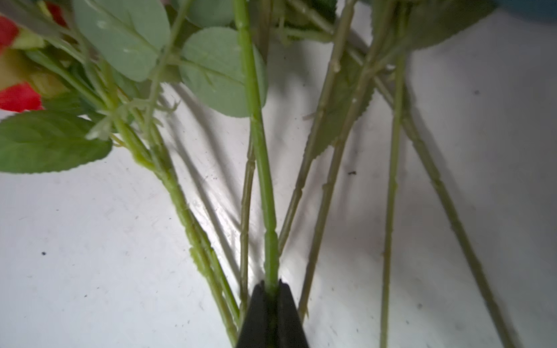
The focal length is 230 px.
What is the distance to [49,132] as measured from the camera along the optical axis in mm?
100

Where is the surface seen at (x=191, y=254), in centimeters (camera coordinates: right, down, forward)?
(-5.3, 4.5, 13.5)

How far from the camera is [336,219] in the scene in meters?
0.121

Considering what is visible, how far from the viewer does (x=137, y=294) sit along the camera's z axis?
0.480 ft

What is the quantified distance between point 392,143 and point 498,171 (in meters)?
0.049

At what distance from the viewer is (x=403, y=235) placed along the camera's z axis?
4.58 inches

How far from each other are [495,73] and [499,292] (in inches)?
3.80

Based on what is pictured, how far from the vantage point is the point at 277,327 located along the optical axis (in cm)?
7.4

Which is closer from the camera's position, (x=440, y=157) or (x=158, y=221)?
(x=440, y=157)

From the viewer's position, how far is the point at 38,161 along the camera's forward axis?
94 mm

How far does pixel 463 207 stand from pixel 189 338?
0.556 feet

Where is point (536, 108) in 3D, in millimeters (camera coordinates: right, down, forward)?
(113, -27, 101)

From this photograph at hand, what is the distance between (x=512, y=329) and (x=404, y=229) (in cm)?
6.6

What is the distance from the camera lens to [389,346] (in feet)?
0.408

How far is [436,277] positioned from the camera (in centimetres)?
11.6

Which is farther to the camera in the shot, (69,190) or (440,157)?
(69,190)

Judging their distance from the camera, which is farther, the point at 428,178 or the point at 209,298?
the point at 209,298
